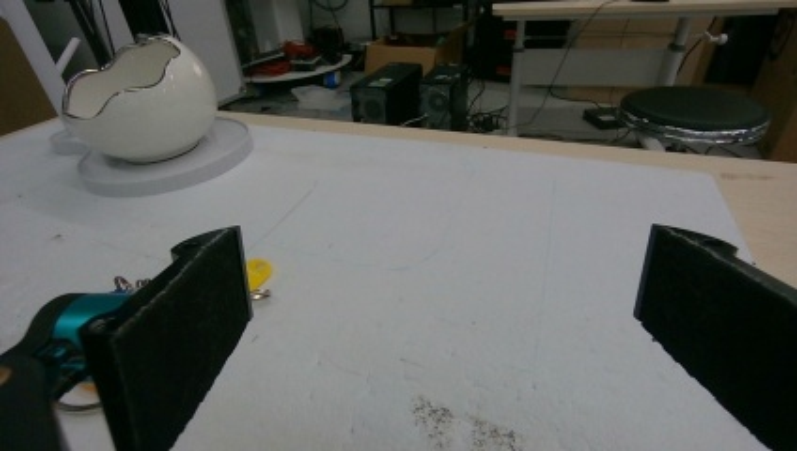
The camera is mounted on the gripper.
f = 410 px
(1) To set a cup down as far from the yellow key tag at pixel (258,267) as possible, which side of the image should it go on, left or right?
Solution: right
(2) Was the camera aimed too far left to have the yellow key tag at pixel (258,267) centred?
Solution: no
